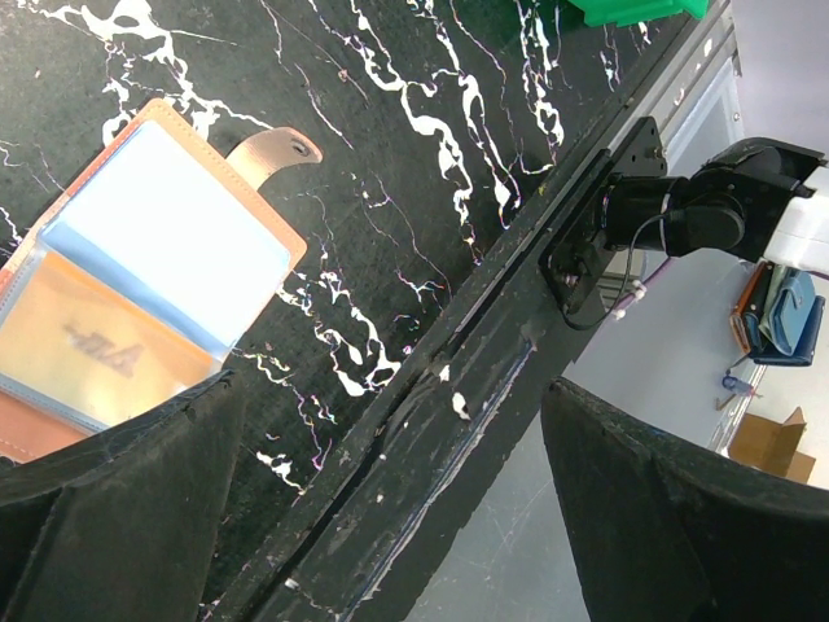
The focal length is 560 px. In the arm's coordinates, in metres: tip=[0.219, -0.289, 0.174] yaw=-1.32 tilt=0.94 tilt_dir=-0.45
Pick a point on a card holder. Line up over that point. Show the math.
Card holder: at (26, 408)
Spot straight below the gripper: (180, 303)
Gap right in the image ≈ -0.069 m
Gap up in the image ≈ -0.024 m
Image right, in the arm's axes = (cos(yaw), sin(yaw)) = (cos(-1.32), sin(-1.32)) = (0.248, -0.969)
Image up, in the arm's axes = (-sin(yaw), cos(yaw)) = (0.969, 0.248)
Move = gap right × image right + gap up × image up = -0.069 × (0.248, -0.969) + (-0.024) × (0.969, 0.248) = (-0.040, 0.061) m
Target = tip + move = (0.219, -0.289) + (-0.040, 0.061) = (0.179, -0.228) m
Distance to move = √((-0.040)² + 0.061²) = 0.073 m
Lined up already (within 0.02 m)? 0.073 ≥ 0.02, so no
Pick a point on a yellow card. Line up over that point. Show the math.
Yellow card: at (79, 346)
Spot straight below the gripper: (180, 303)
Gap right in the image ≈ -0.048 m
Gap up in the image ≈ -0.007 m
Image right, in the arm's axes = (cos(yaw), sin(yaw)) = (cos(-1.32), sin(-1.32)) = (0.248, -0.969)
Image up, in the arm's axes = (-sin(yaw), cos(yaw)) = (0.969, 0.248)
Move = gap right × image right + gap up × image up = -0.048 × (0.248, -0.969) + (-0.007) × (0.969, 0.248) = (-0.019, 0.045) m
Target = tip + move = (0.219, -0.289) + (-0.019, 0.045) = (0.200, -0.244) m
Distance to move = √((-0.019)² + 0.045²) = 0.049 m
Lined up already (within 0.02 m)? 0.049 ≥ 0.02, so no
